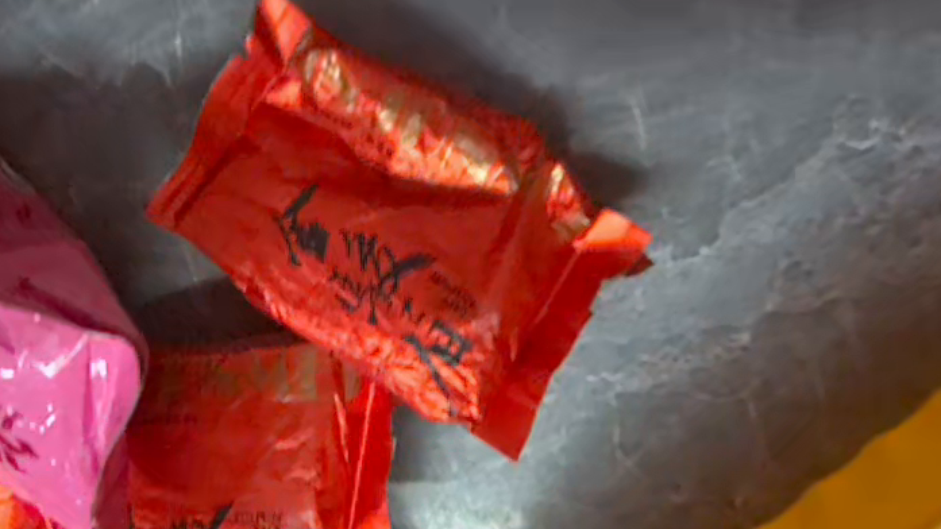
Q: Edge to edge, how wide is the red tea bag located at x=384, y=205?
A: Approximately 5.7 cm
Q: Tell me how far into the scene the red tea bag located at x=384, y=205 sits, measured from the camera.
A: Approximately 19.0 cm
